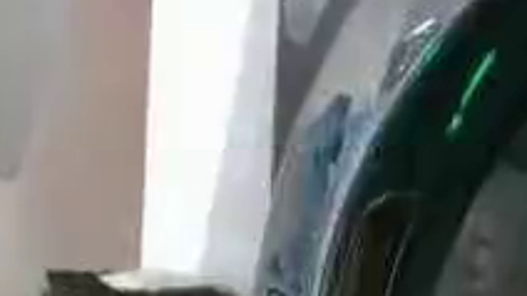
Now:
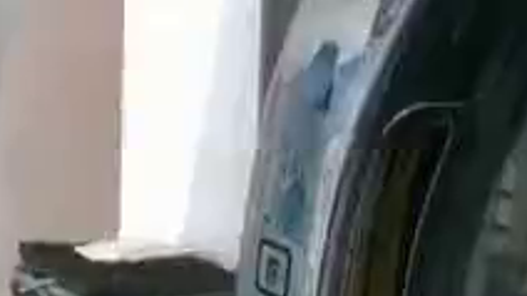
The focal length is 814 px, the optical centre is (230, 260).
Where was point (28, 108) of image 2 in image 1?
[55, 139]
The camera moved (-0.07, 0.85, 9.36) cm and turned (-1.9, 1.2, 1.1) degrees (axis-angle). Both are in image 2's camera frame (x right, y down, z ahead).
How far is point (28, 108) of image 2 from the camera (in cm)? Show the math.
Match in image 1: (55, 139)
Lens distortion: small
With the camera's turn undone = (55, 139) rotated by (1.9, -1.2, -1.1) degrees = (33, 114)
Shift in y = 114 - 108 = 6 px, too small to triangulate
Depth by eye ≈ 306.5 cm
